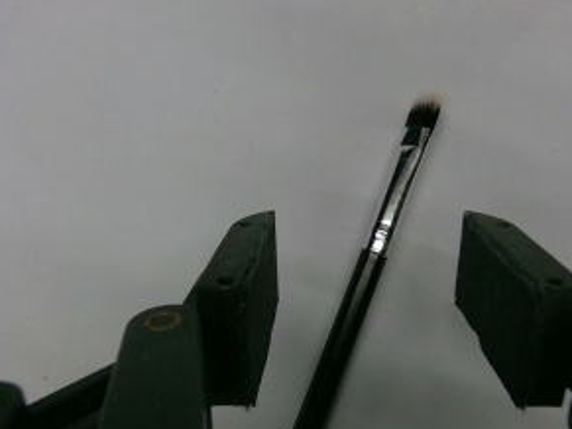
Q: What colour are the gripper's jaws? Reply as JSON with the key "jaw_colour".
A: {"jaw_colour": "black"}
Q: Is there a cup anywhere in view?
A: No, there isn't one.
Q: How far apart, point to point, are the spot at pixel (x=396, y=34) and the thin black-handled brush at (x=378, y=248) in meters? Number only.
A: 0.071
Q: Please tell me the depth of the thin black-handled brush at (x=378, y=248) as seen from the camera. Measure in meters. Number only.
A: 0.120
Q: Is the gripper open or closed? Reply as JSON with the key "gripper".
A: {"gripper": "open"}
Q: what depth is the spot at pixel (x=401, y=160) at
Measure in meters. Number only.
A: 0.126
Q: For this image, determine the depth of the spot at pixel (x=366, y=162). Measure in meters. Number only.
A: 0.127
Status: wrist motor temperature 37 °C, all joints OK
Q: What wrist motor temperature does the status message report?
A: The wrist motor temperature is reported as 37 °C.
